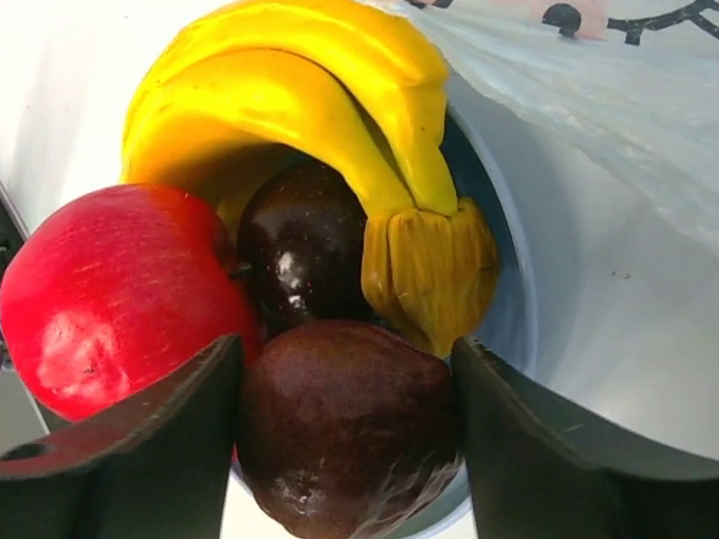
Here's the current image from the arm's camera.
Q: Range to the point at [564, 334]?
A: 18.1 centimeters.
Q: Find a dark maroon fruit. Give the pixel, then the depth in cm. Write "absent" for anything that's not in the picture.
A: [347, 430], 11.7 centimeters
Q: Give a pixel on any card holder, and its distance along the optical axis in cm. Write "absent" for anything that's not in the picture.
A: absent
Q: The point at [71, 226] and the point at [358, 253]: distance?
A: 8.0 centimeters.
